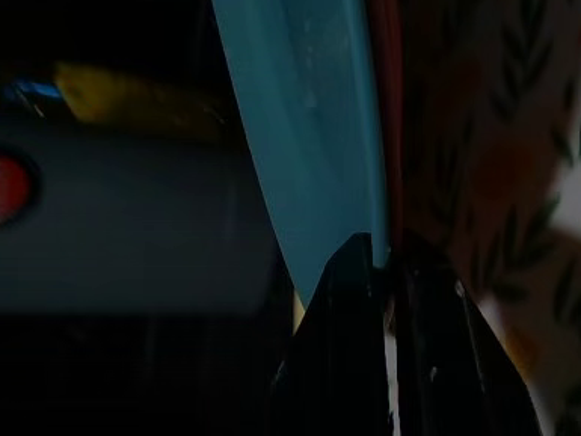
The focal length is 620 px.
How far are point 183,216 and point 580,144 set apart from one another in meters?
0.268

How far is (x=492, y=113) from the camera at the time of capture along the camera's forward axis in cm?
15.2

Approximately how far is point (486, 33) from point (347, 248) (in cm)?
9.4

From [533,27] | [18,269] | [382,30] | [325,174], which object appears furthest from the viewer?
[18,269]

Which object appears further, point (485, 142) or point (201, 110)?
point (201, 110)

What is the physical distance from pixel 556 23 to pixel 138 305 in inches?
11.71

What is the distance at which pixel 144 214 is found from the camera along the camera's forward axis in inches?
13.92

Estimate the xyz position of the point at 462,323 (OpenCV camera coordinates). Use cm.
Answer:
(2.3, 1.4, 8.1)

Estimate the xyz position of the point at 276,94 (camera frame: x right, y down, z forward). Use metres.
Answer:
(-0.005, -0.046, 0.224)

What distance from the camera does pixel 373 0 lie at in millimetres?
75

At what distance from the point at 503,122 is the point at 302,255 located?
3.54 inches

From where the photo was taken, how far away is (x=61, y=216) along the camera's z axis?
33.9 centimetres

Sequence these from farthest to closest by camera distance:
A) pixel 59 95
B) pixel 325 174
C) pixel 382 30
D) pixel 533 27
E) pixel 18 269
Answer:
pixel 59 95 > pixel 18 269 > pixel 325 174 > pixel 533 27 > pixel 382 30

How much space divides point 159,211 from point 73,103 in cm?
17.9

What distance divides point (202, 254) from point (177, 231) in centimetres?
2.0

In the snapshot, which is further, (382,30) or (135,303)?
(135,303)

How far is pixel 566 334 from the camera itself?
0.402 feet

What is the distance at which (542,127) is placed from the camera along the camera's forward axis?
133 millimetres

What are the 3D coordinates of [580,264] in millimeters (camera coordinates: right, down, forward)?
(59, 10, 120)

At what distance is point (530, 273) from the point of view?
134 mm

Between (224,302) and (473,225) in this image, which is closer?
(473,225)

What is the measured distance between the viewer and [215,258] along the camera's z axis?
36.6 centimetres

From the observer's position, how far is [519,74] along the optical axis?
5.58 inches
